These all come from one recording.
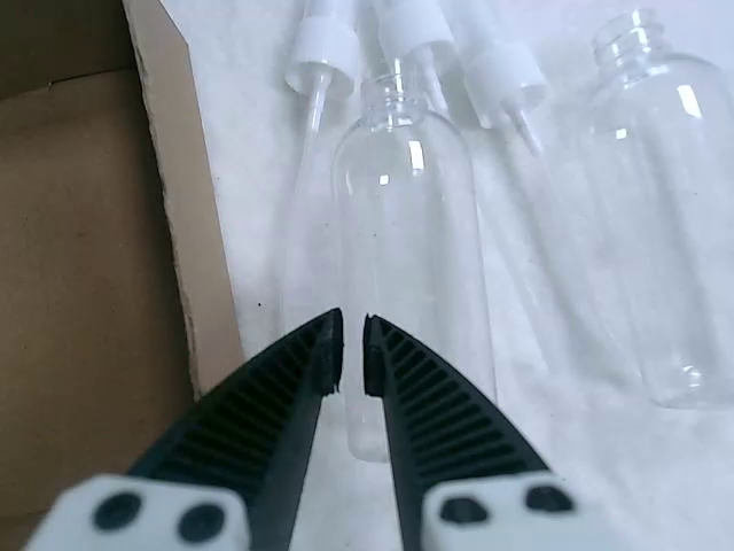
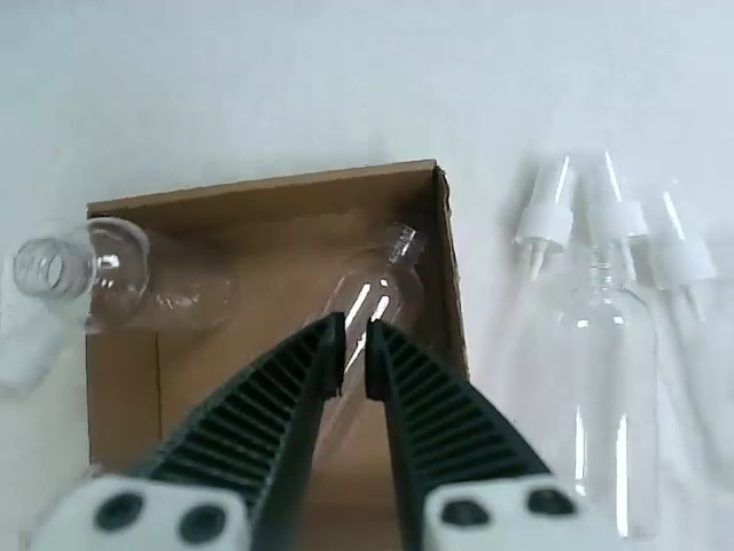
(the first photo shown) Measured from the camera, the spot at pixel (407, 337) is 5.0 inches away.
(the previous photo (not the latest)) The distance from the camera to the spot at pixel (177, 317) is 7.0 inches.
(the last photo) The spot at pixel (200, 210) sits 9.3 inches from the camera.
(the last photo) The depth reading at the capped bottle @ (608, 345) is 9.4 inches.
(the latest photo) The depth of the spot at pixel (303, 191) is 8.9 inches.
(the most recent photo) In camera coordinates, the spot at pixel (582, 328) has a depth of 9.6 inches.
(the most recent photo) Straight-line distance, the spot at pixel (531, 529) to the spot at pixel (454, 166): 8.1 inches.
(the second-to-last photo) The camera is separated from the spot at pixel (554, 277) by 6.8 inches.
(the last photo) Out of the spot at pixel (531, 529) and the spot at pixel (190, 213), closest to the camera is the spot at pixel (531, 529).
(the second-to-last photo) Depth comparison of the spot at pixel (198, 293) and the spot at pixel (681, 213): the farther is the spot at pixel (681, 213).
